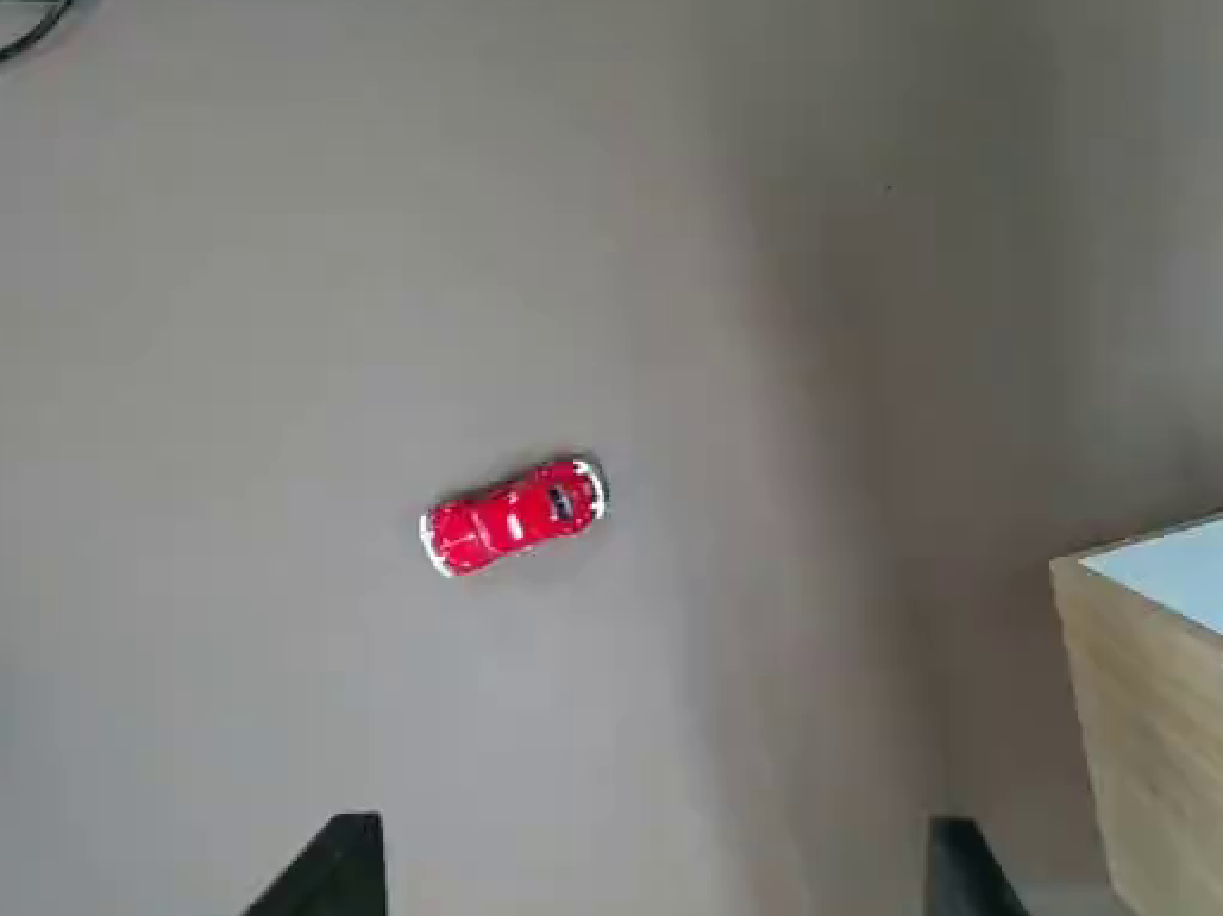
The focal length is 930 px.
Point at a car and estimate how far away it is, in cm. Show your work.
Pixel: (555, 500)
Edge pixels: (427, 550), (602, 482)
Size in the image = √((602 - 427)² + (550 - 482)²) = 188 px
Physical size ≈ 12.0 cm
Distance from the camera = focal length · physical size / size in the image = 930 · 12.0 / 188 = 59.4 cm
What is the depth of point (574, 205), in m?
0.570
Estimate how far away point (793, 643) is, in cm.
62.7
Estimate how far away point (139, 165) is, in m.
0.553
